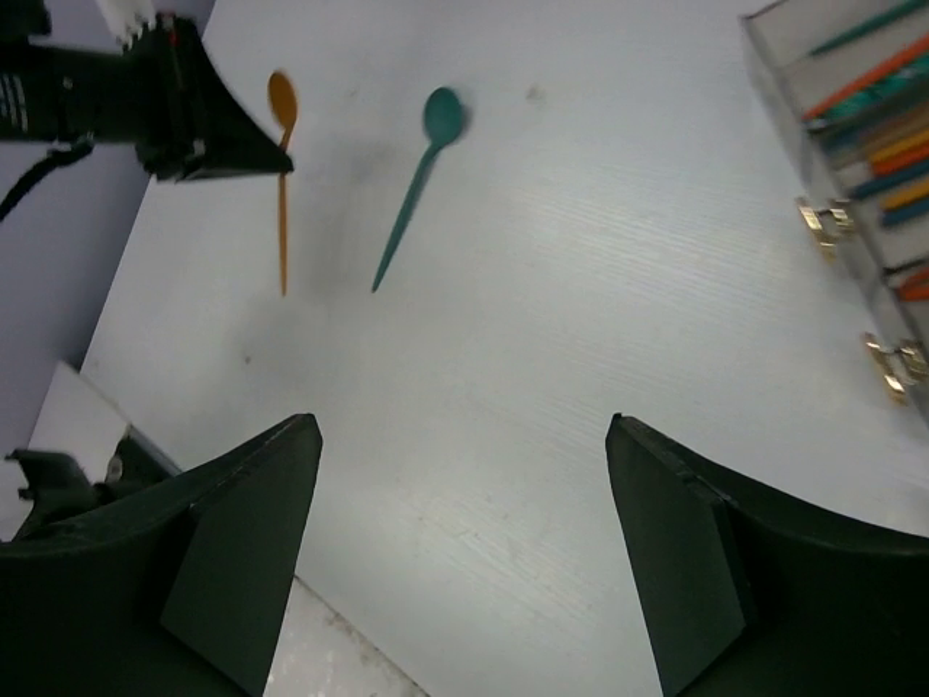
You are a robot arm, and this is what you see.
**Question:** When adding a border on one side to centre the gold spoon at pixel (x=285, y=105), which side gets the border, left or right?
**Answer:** left

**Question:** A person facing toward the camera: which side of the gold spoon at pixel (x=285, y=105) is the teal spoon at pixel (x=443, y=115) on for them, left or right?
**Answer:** left

